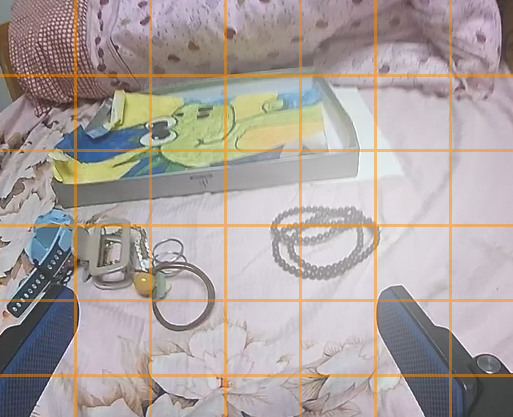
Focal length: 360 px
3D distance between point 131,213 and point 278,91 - 31.1cm.
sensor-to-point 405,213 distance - 31.0cm.
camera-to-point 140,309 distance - 26.5cm.
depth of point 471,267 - 24.4cm.
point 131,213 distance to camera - 36.0cm.
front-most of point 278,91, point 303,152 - Point 303,152.
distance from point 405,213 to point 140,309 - 24.5cm.
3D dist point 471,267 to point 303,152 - 19.0cm.
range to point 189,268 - 28.5cm.
